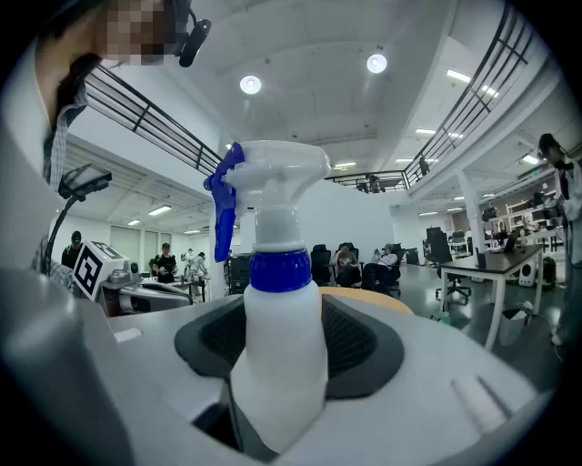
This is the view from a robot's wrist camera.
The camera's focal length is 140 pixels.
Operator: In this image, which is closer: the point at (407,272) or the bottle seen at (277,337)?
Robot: The bottle seen at (277,337)
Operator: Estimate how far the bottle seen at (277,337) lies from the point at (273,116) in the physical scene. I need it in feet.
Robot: 15.7 ft
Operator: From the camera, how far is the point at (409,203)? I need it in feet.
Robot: 10.5 ft
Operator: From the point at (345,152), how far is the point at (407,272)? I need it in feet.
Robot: 15.5 ft
